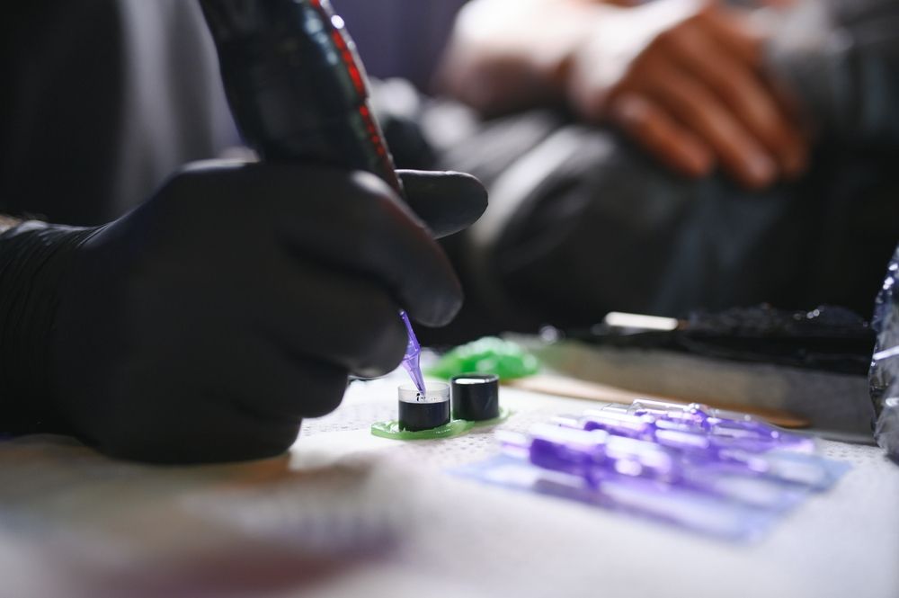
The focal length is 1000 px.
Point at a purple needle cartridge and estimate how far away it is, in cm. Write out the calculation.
Location: (413, 355)
Endpoints: (404, 309), (422, 395)
Size in pixels = sqrt((422 - 404)^2 + (395 - 309)^2) = 88 px
True size ≈ 2.2 cm
Depth = focal length * true size / size in pixels = 1000 * 2.2 / 88 = 25.0 cm
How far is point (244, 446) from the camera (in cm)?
22.6
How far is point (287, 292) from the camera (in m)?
0.21
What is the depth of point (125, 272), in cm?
21.5
